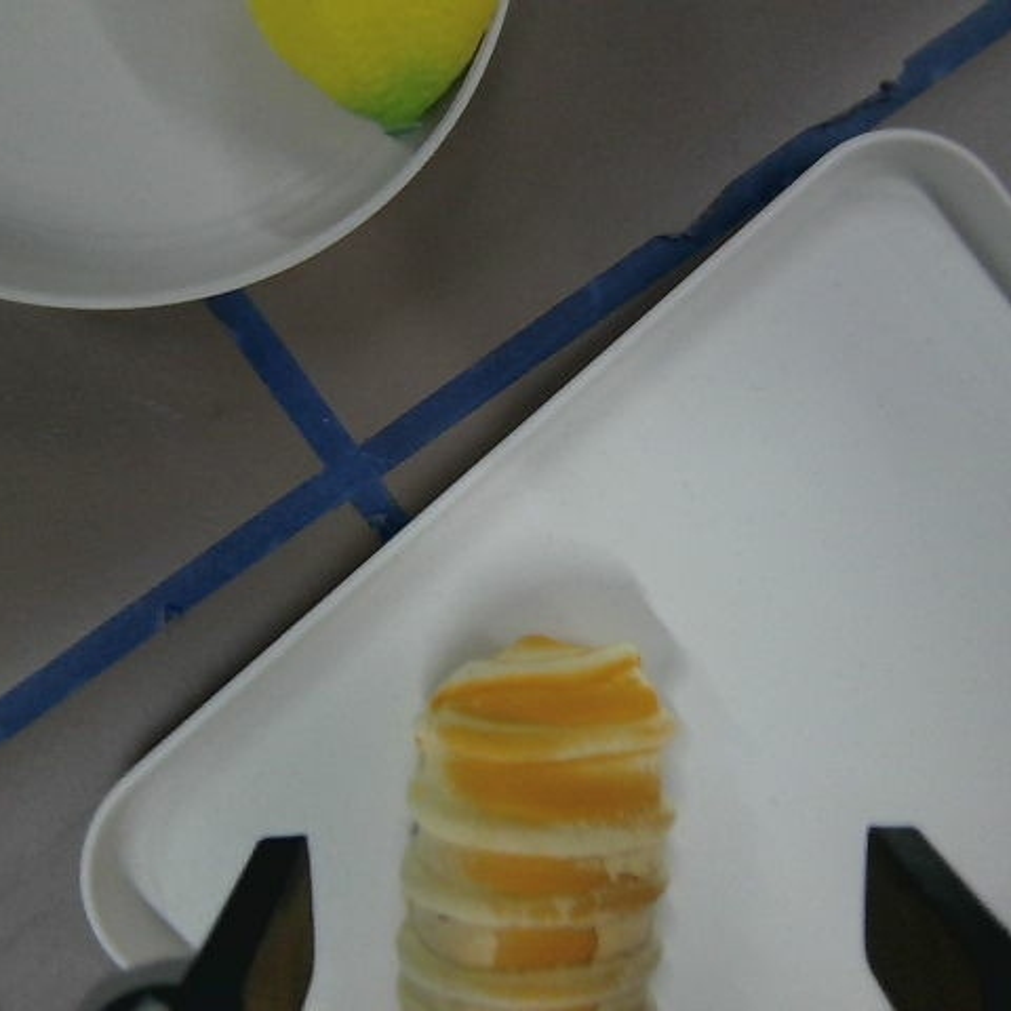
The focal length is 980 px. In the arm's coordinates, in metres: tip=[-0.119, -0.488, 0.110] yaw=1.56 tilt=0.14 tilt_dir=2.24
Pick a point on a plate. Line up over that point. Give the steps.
Plate: at (864, 485)
Going straight down, the gripper lands at: (531, 751)
Error right in the picture ≈ 0.098 m
Error up in the picture ≈ 0.060 m
Picture right, in the arm's axes = (cos(yaw), sin(yaw)) = (cos(1.56), sin(1.56)) = (0.011, 1.000)
Picture up, in the arm's axes = (-sin(yaw), cos(yaw)) = (-1.000, 0.011)
Move = error right * picture right + error up * picture up = 0.098 * (0.011, 1.000) + 0.060 * (-1.000, 0.011) = (-0.059, 0.099) m
New position = tip + move = (-0.119, -0.488) + (-0.059, 0.099) = (-0.178, -0.389) m
Length of the move = sqrt((-0.059)^2 + 0.099^2) = 0.115 m
Lined up before moving (within 0.02 m)? 0.115 >= 0.02, so no
